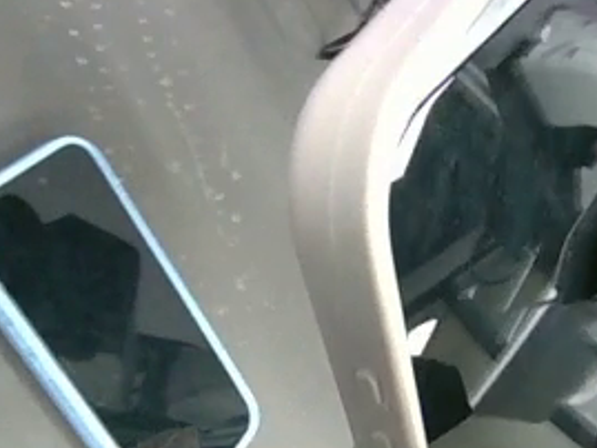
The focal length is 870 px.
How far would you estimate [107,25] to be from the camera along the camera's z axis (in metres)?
0.40

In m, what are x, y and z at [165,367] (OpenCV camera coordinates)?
(-0.055, 0.060, 0.362)

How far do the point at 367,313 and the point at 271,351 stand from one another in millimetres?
340

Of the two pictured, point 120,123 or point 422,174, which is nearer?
point 422,174

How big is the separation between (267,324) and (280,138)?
4.14 inches

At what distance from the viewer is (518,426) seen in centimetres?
14.3

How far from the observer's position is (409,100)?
92 millimetres

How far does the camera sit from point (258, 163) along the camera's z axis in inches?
18.08

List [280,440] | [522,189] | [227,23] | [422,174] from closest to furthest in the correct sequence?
[422,174] < [522,189] < [280,440] < [227,23]

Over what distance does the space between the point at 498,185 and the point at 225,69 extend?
0.35 m

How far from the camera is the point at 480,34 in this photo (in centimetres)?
10.3

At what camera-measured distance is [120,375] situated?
0.34 meters

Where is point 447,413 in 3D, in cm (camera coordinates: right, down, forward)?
(2.1, 2.6, 11.8)

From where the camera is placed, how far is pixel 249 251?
0.44 m

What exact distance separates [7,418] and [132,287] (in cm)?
7.2

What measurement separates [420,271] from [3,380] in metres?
0.25

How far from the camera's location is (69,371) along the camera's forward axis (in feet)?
1.07

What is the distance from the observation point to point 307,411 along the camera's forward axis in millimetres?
441

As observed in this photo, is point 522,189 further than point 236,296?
No

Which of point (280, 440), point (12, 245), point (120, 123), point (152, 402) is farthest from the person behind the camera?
point (280, 440)

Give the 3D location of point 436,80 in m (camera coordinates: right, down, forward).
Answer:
(0.015, -0.015, 0.096)

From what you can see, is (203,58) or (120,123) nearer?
(120,123)
